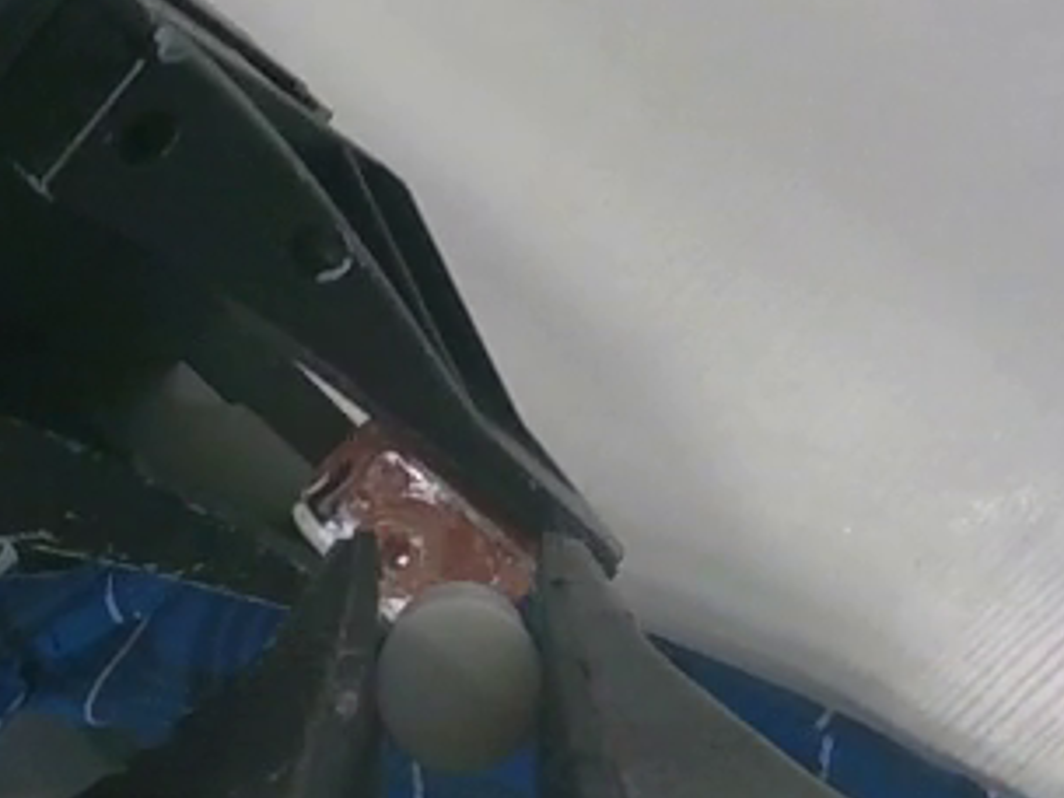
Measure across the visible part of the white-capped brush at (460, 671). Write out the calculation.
Actual size ≈ 1.7 cm
Endpoints: (460, 582), (460, 771)
Size in the image = 771 − 582 = 189 px
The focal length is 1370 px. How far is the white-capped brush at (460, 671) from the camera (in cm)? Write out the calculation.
Depth = focal length × actual size / size in the image = 1370 × 1.7 / 189 = 12.3 cm
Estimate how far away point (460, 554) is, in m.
0.196
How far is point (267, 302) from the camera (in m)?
0.176
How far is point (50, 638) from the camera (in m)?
0.489
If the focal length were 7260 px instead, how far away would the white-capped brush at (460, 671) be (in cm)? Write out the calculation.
Depth = focal length × actual size / size in the image = 7260 × 1.7 / 189 = 65.3 cm
